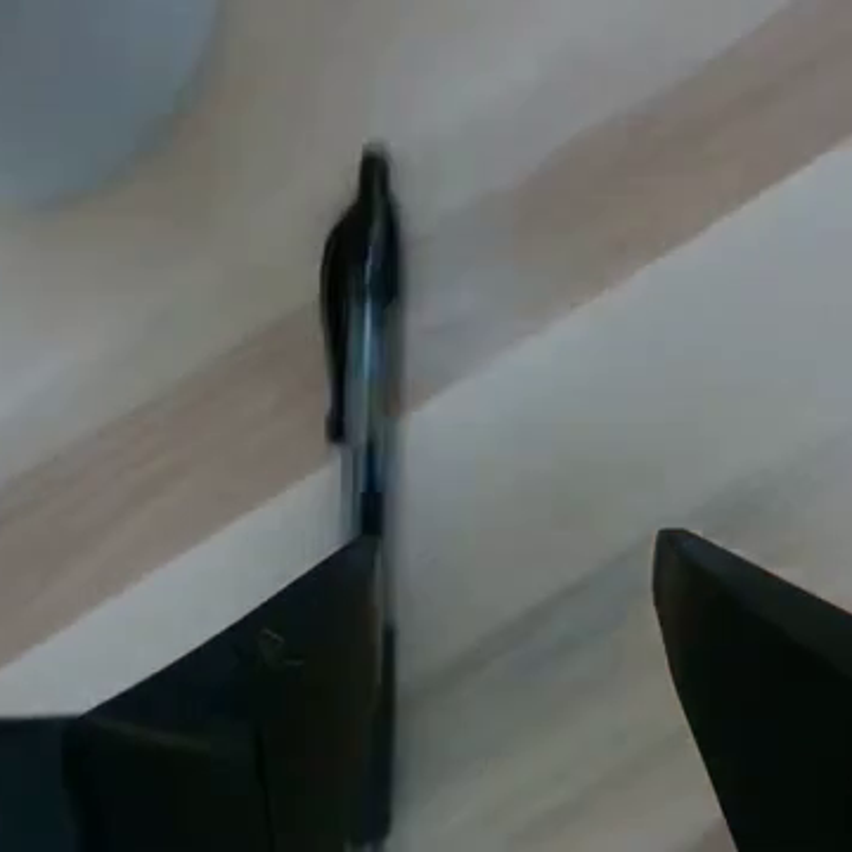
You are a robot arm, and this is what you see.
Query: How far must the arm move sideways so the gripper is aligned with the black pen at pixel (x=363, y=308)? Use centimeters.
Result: 2.6 centimeters to the left
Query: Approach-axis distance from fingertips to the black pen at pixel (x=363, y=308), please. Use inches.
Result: roughly 2.1 inches
